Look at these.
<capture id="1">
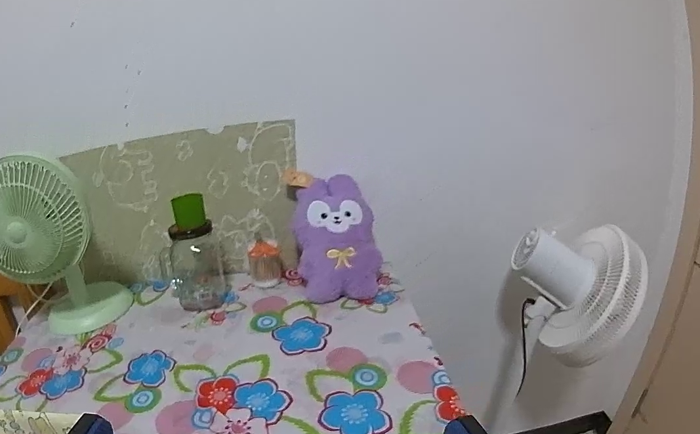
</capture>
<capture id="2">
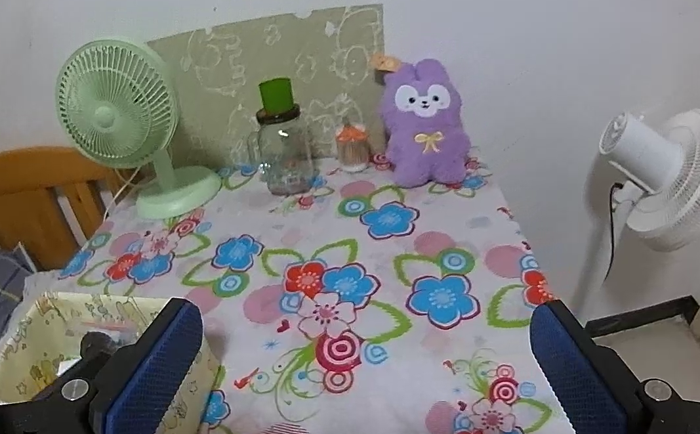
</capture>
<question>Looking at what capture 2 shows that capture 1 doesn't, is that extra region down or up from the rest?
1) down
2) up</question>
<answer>1) down</answer>
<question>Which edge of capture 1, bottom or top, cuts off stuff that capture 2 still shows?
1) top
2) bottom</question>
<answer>2) bottom</answer>
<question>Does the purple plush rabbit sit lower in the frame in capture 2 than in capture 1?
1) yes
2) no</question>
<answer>2) no</answer>
